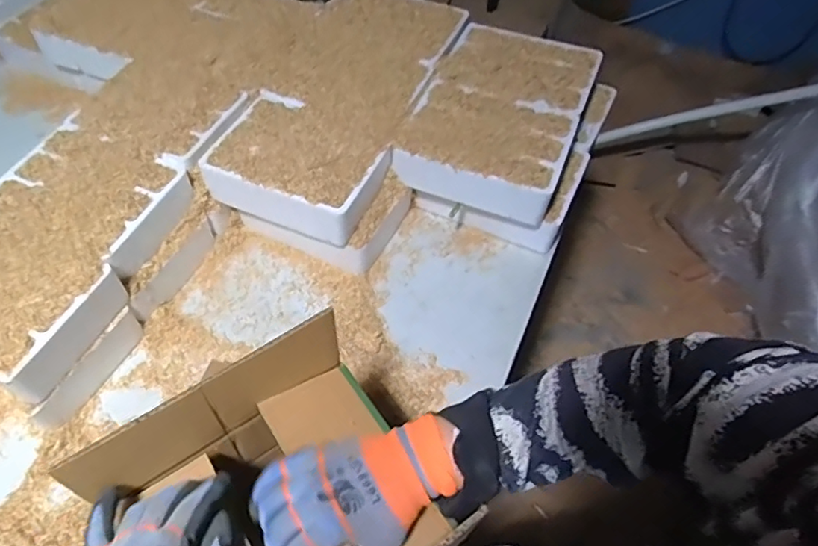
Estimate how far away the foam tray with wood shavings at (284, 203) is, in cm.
82.0
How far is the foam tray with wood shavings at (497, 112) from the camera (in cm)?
88.6
